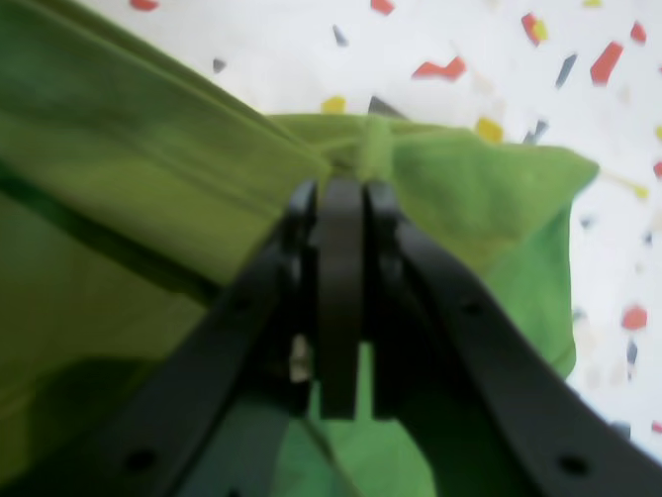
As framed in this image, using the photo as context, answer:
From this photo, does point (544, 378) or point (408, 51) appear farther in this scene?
point (408, 51)

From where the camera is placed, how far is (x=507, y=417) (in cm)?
6.2

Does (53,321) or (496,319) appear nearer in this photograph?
(496,319)

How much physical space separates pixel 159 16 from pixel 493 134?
116 mm

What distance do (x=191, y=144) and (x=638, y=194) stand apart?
0.17m

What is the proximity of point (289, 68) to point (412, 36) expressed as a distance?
0.04 metres

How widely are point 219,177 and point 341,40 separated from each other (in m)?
0.07

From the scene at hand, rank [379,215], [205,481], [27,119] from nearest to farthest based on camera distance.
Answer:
1. [205,481]
2. [379,215]
3. [27,119]

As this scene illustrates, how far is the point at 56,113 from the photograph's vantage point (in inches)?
5.67

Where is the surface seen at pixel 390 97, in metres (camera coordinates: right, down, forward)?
(0.020, -0.051, 0.185)

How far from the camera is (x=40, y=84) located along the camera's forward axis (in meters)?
0.14

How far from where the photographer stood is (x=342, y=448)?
0.534ft

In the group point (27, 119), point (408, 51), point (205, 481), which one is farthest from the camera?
point (408, 51)

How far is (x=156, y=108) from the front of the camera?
149mm

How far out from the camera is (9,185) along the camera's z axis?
142 millimetres

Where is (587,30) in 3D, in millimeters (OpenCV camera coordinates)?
(99, -84, 207)

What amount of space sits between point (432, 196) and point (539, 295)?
52 mm

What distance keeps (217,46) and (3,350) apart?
105 mm

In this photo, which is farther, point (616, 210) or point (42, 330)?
point (616, 210)

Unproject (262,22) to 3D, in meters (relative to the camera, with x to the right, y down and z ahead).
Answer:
(-0.021, -0.071, 0.175)

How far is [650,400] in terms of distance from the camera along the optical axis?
21.0cm

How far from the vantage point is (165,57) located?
15.4 cm

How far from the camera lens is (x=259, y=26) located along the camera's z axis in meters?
0.17
